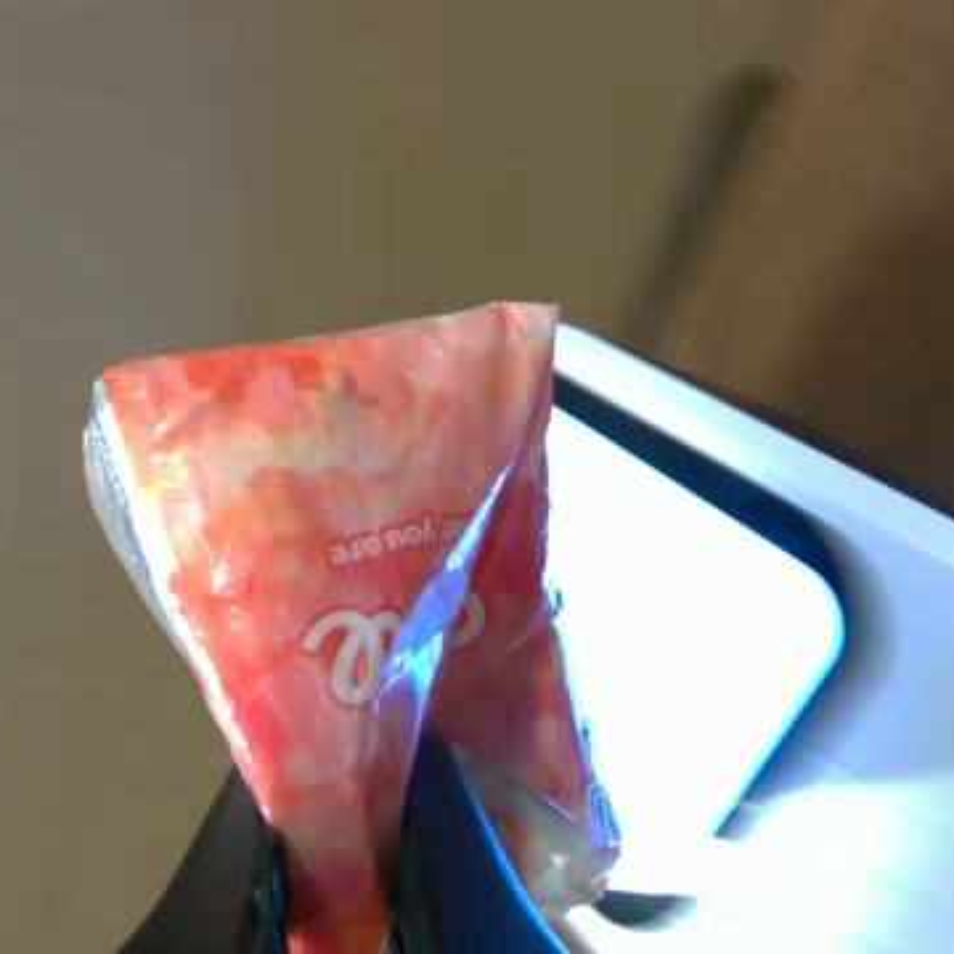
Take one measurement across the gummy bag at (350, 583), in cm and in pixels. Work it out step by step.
Actual span: about 5.1 cm
Edge pixels: (313, 341), (394, 862)
Span in pixels = sqrt((394 - 313)^2 + (862 - 341)^2) = 527 px
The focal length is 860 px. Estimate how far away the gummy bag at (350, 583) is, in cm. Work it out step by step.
Depth = focal length * actual span / span in pixels = 860 * 5.1 / 527 = 8.3 cm
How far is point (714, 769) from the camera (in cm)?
13.0
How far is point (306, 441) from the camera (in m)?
0.08
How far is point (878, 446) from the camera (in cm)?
19.0
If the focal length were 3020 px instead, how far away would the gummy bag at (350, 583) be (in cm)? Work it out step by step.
Depth = focal length * actual span / span in pixels = 3020 * 5.1 / 527 = 29.2 cm
